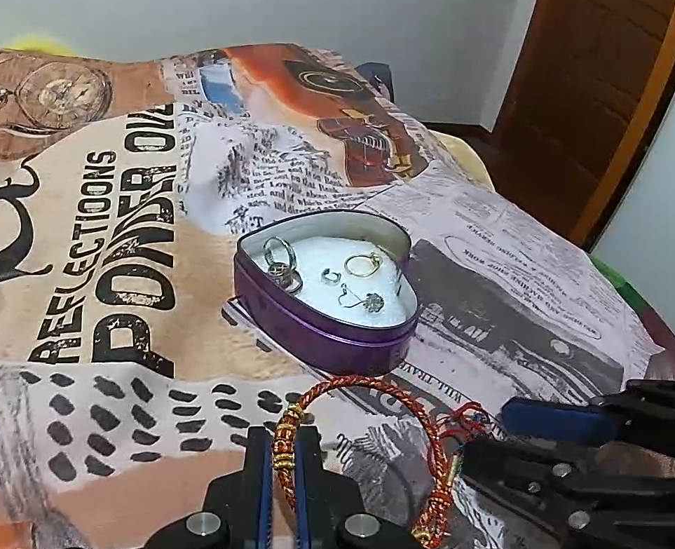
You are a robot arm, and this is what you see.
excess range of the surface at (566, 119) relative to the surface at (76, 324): 1544 mm
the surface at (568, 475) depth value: 123 mm
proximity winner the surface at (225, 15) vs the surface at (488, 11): the surface at (225, 15)
